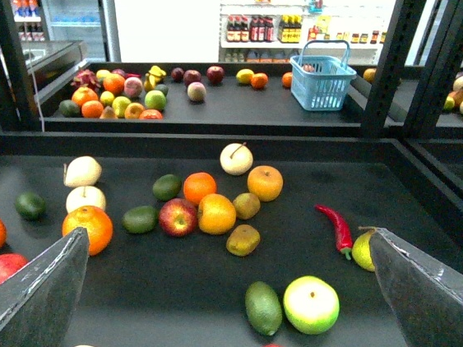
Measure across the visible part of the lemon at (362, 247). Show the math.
True span ≈ 6.5 cm
Endpoints: (362, 234), (363, 268)
Span in the image = sqrt((363 - 362)^2 + (268 - 234)^2) = 34 px
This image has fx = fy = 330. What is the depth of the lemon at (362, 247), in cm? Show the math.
Distance = focal length * true span / span in the image = 330 * 6.5 / 34 = 63.1 cm
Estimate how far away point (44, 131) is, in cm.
96.1
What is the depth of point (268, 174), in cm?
78.6
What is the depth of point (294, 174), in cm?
89.8
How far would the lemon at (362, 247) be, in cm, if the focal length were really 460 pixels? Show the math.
Distance = focal length * true span / span in the image = 460 * 6.5 / 34 = 87.9 cm
